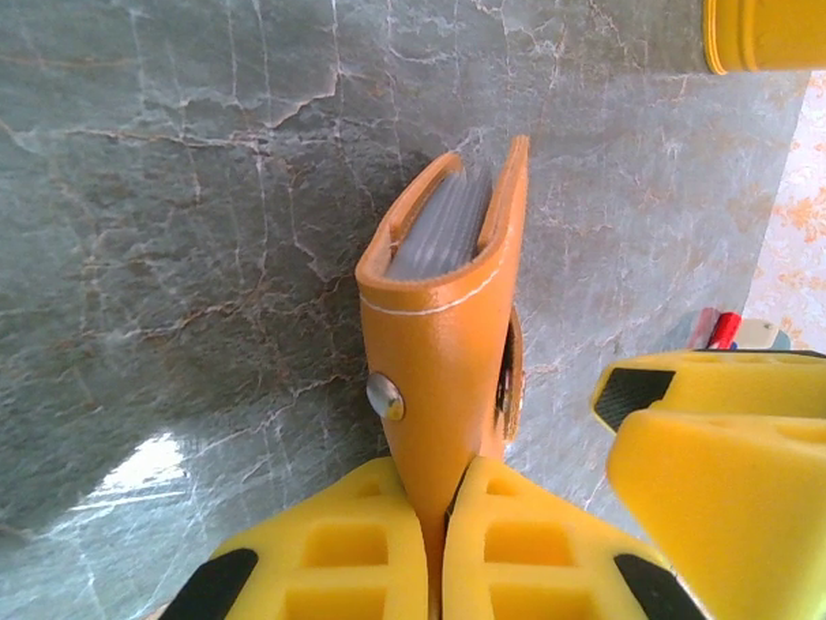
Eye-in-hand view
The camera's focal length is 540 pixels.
Along the hand's own axes, what displacement gets it to the orange card holder at 447,305? Use cm. A rough figure will do. Digits only. Use signs: + is right and down and forward. [0, -4, -1]
